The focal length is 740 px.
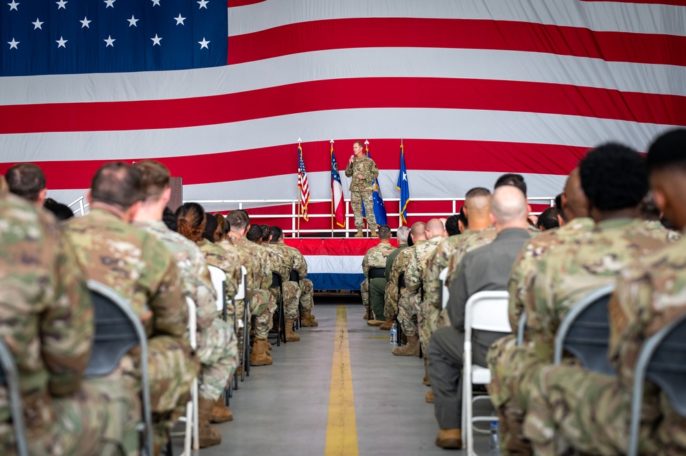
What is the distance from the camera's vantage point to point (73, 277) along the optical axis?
1.61m

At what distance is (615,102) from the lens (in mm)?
13180

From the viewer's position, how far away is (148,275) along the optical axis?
2271 millimetres

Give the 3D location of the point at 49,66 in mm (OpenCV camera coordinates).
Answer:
(-5464, -2997, 13844)

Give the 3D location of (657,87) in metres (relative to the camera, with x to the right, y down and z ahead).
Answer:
(5.61, -2.51, 13.29)

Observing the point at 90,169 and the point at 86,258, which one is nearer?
the point at 86,258

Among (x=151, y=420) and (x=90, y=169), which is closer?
(x=151, y=420)

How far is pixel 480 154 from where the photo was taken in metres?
12.8

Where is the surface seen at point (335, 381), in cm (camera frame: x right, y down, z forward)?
(-5, 111, 540)

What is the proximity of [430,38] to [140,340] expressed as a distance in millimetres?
11797

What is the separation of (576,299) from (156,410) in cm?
132

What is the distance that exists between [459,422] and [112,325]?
2013mm

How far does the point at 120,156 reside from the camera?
13.6 metres

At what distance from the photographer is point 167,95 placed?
13.7 m

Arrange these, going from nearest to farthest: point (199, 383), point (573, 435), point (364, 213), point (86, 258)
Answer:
point (573, 435) → point (86, 258) → point (199, 383) → point (364, 213)

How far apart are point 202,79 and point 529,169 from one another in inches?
242

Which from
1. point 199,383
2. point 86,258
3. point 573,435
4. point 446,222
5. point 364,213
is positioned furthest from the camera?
point 364,213

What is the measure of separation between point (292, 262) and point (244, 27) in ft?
22.6

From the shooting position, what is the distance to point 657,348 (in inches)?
59.9

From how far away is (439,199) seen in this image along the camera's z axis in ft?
39.4

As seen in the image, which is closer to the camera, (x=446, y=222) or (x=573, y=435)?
(x=573, y=435)

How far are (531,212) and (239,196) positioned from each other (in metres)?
5.16

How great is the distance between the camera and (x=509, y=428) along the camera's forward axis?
250 cm
